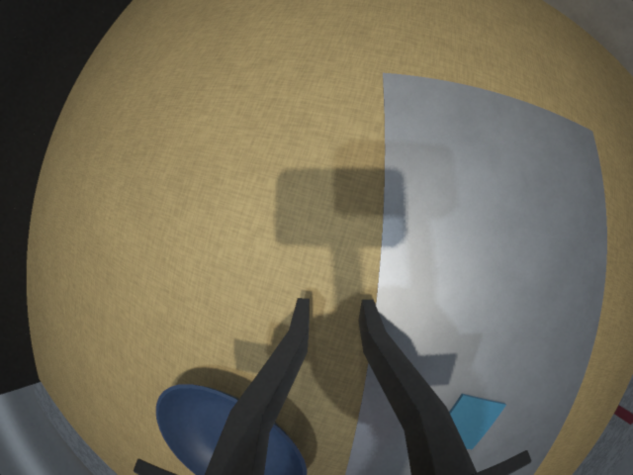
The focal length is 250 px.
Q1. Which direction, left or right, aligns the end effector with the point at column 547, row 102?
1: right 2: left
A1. 1

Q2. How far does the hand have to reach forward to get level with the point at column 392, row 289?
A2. 0.008 m

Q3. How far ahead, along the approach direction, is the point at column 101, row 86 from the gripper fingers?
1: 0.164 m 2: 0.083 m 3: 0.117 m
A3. 1

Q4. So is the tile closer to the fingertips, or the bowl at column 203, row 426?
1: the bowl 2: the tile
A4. 2

